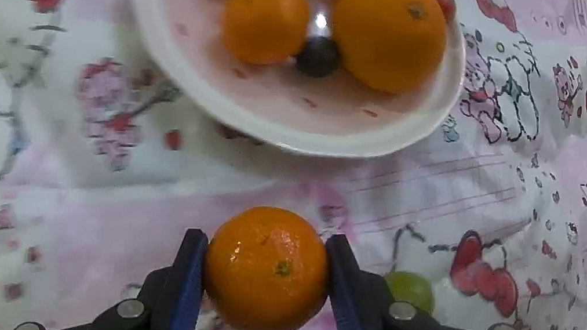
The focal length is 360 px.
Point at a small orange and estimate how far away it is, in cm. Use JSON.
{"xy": [267, 257], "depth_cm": 10.0}
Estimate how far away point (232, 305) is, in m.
0.100
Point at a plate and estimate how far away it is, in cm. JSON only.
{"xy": [331, 116], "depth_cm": 18.2}
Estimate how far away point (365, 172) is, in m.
0.180
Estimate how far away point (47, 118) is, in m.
0.146
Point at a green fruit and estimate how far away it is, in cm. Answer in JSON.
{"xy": [408, 286], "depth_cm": 15.0}
